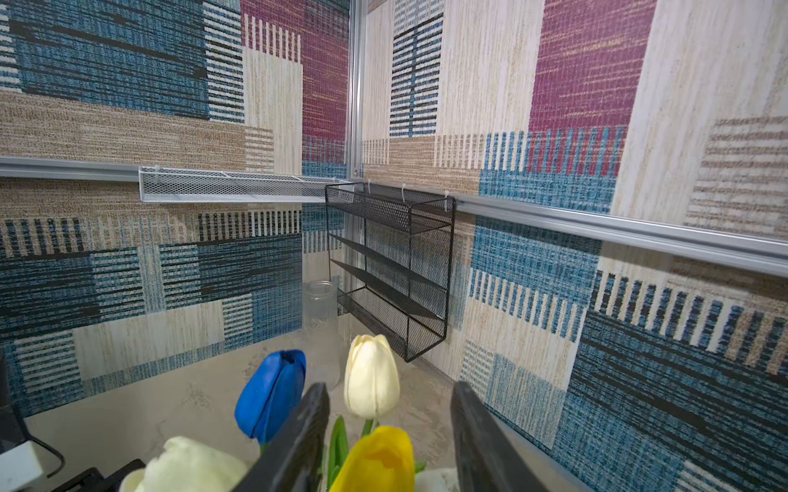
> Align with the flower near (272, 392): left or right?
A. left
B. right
A. left
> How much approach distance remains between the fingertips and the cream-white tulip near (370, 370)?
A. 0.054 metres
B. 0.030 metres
A. 0.054 metres
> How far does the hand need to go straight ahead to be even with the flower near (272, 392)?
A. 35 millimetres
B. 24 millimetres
A. 35 millimetres
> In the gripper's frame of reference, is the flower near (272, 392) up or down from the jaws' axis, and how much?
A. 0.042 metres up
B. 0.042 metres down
B. 0.042 metres down
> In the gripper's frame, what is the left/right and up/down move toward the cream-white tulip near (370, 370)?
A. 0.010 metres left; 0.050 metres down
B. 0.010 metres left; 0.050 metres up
A. 0.010 metres left; 0.050 metres down
